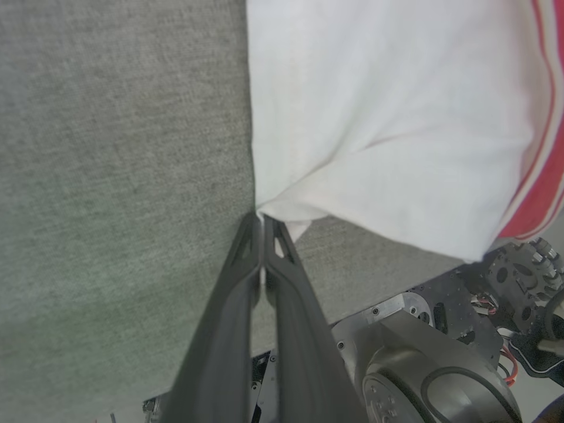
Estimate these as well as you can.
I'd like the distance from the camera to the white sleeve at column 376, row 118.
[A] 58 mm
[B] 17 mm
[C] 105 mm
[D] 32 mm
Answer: C
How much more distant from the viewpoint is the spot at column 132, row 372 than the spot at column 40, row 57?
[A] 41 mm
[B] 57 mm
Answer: A
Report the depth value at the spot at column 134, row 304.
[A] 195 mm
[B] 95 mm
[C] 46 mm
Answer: B
